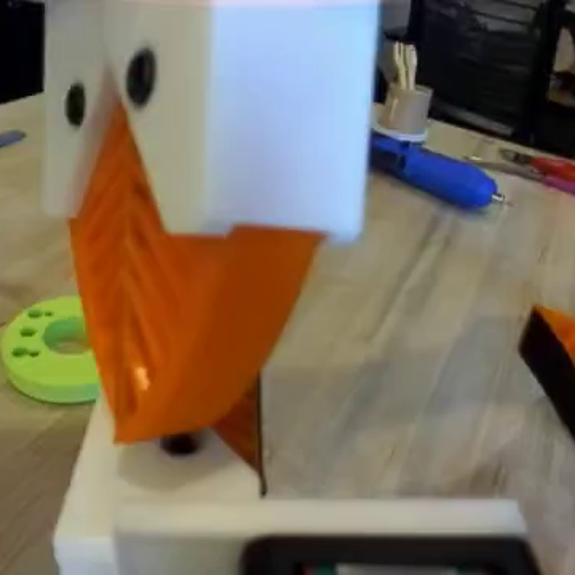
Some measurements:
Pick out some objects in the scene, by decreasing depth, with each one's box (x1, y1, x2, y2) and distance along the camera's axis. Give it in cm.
black mesh chair: [407, 0, 567, 144]; 169.5 cm
beige cup: [379, 83, 433, 136]; 71.3 cm
blue glue gun: [371, 134, 503, 209]; 64.2 cm
green plastic ring: [0, 297, 101, 404]; 36.5 cm

